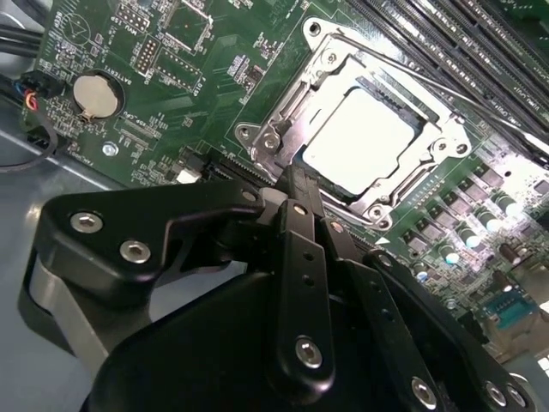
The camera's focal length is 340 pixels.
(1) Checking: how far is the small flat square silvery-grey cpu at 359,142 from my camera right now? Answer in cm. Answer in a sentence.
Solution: The small flat square silvery-grey cpu at 359,142 sits 16.4 cm from the camera.
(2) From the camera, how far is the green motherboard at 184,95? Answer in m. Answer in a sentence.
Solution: Looking through the camera, the green motherboard at 184,95 is about 0.162 m away.
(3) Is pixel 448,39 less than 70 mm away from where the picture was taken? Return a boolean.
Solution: False
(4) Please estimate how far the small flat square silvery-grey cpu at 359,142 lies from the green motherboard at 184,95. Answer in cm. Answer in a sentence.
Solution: distance from the small flat square silvery-grey cpu at 359,142 to the green motherboard at 184,95 is roughly 8.7 cm
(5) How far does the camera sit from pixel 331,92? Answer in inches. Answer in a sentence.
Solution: The camera is separated from pixel 331,92 by 6.0 in.
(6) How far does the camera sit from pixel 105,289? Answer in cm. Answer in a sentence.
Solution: Along the camera's viewing axis, pixel 105,289 is 6.7 cm out.
